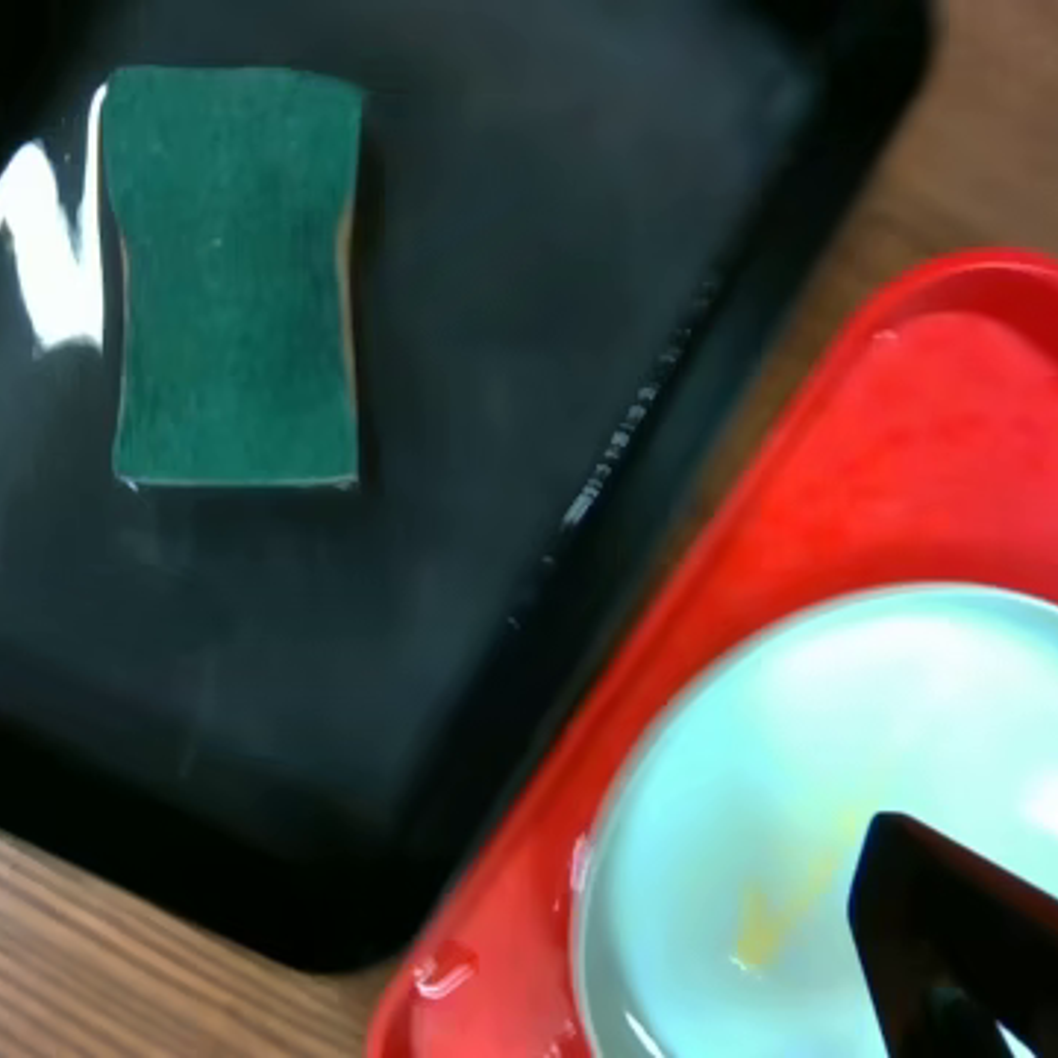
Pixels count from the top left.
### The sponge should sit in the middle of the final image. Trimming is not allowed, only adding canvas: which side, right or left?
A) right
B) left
B) left

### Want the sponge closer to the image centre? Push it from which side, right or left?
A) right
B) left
B) left

